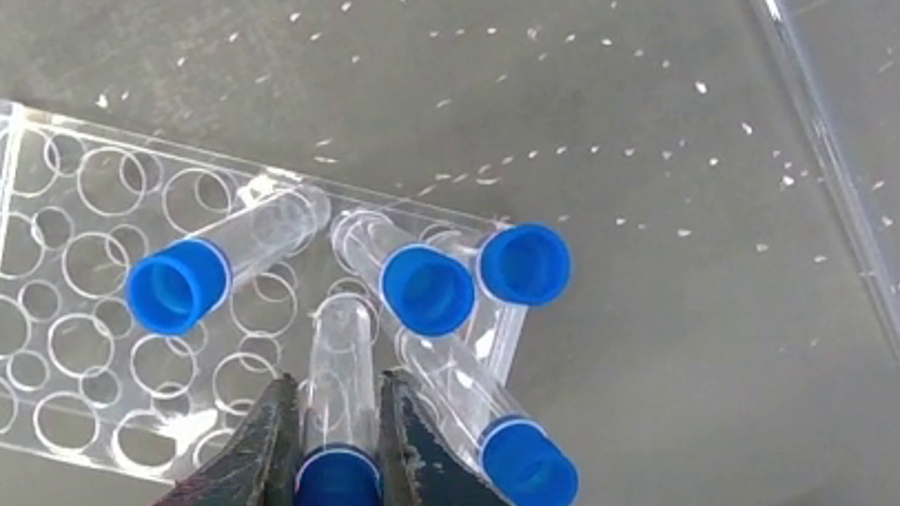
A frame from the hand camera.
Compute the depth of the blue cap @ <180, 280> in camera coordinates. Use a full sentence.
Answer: In this image, the depth of the blue cap @ <180, 280> is roughly 5 inches.
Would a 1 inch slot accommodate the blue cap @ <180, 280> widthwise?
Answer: yes
